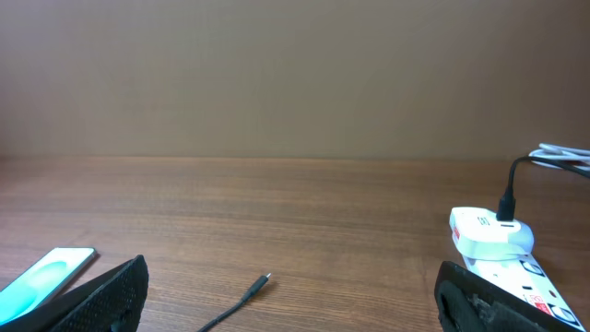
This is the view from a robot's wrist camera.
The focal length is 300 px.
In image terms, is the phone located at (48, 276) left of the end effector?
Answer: Yep.
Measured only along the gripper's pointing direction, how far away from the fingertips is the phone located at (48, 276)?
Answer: 198 millimeters.
